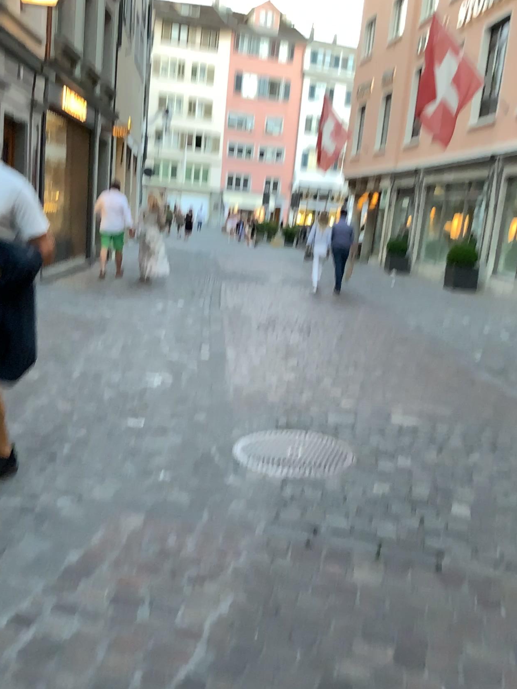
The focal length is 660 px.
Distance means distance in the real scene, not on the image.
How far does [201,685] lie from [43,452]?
1.72 metres

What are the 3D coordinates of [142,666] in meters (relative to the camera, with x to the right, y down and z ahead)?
(-0.34, 0.93, 1.92)

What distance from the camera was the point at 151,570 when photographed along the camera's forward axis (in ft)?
7.97

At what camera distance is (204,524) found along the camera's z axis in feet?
9.28

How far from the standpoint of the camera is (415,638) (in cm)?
218

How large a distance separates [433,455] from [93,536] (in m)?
1.86

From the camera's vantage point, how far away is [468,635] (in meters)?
2.22

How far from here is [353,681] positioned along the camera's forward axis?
1.97 m

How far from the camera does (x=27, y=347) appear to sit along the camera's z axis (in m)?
2.70

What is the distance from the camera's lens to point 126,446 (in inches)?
140

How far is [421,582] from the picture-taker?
2.50 m

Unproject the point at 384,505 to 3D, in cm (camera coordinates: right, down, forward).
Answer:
(57, 73, 297)

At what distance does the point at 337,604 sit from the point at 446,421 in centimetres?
208

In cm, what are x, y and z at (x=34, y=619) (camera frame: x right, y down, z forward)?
(-72, 88, 212)

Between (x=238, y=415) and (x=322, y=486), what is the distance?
1.11 metres

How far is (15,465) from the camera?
123 inches

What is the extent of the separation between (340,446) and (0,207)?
2090 mm
